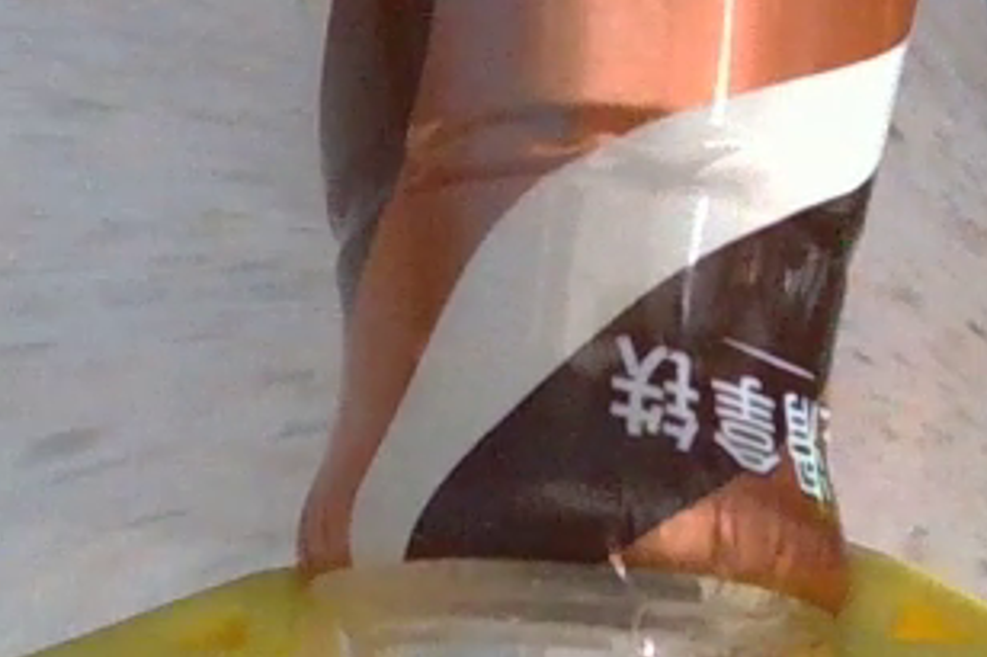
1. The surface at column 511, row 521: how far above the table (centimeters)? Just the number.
7.2
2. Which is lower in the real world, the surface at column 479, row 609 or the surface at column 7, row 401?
surface at column 7, row 401
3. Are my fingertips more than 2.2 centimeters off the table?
Yes
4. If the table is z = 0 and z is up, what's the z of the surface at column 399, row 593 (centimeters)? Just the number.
6.7
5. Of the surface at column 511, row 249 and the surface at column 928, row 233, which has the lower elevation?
surface at column 928, row 233
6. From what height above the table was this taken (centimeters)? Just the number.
14.1
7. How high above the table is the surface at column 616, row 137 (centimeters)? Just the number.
8.2
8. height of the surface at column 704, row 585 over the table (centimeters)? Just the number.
7.3
